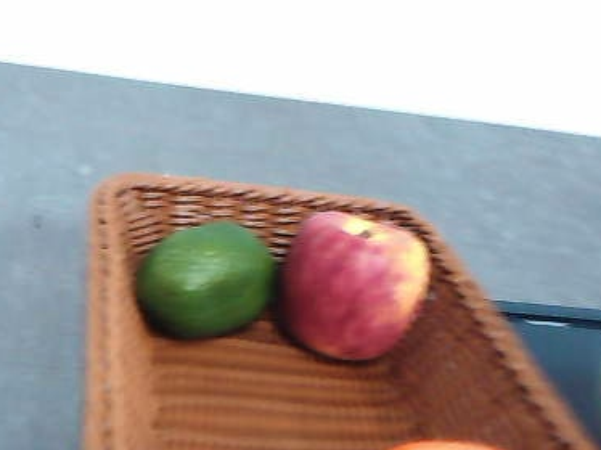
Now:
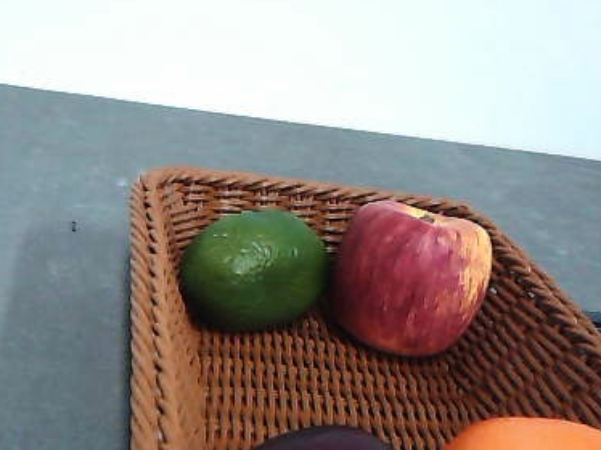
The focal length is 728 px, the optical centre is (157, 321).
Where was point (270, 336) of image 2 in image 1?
[222, 341]
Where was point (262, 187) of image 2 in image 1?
[216, 193]
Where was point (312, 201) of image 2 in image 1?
[264, 206]
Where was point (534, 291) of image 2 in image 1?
[464, 303]
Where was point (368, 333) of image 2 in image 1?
[312, 340]
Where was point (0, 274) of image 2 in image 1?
out of view
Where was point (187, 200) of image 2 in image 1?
[145, 206]
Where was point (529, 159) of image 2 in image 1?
[487, 132]
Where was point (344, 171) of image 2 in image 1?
[305, 148]
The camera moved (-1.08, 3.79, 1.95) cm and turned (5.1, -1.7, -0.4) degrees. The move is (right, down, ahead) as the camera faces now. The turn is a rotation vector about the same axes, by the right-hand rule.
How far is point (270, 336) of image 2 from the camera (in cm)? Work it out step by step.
Same point in image 1: (222, 341)
Lens distortion: small
With the camera's turn undone = (222, 341) rotated by (-5.1, 1.7, 0.4) degrees = (244, 407)
Parallax in y = 407 − 336 = 71 px
Pixels from centre = 407 − 321 = 86 px
Depth = (focal length × move down − pixels from centre × move ahead) / parallax = (728 × 3.79 − 86 × 1.95) / 71 = (2759.12 − 167.7) / 71 = 2591.42 / 71 = 36.5 cm
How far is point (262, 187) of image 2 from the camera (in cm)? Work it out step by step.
Same point in image 1: (216, 193)
Lens distortion: small
With the camera's turn undone = (216, 193) rotated by (-5.1, 1.7, 0.4) degrees = (238, 259)
Parallax in y = 259 − 187 = 72 px
Pixels from centre = 259 − 321 = -62 px
Depth = (focal length × move down − pixels from centre × move ahead) / parallax = (728 × 3.79 − (-62) × 1.95) / 72 = (2759.12 − (-120.9)) / 72 = 2880.02 / 72 = 40.0 cm
